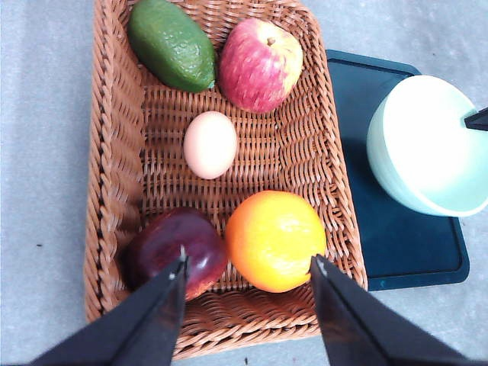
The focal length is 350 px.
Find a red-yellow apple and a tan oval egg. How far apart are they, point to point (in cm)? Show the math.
Red-yellow apple: pixel (261, 59), depth ≈ 27.6 cm
Tan oval egg: pixel (210, 137), depth ≈ 27.3 cm
Gap in the image plane ≈ 7.5 cm
Depth gap = 27.6 - 27.3 = 0.3 cm
Total distance = √(gap in the image plane² + depth gap²) = √(7.5² + 0.3²) = 7.5 cm
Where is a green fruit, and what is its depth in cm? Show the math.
Location: (168, 42)
Opposite edges: (150, 69), (195, 23)
Size in the image = √((195 - 150)² + (69 - 23)²) = 64 px
Actual size ≈ 5.4 cm
Depth = focal length · actual size / size in the image = 350 · 5.4 / 64 = 29.5 cm
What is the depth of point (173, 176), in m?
0.294
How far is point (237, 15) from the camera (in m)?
0.321
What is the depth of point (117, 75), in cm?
25.9
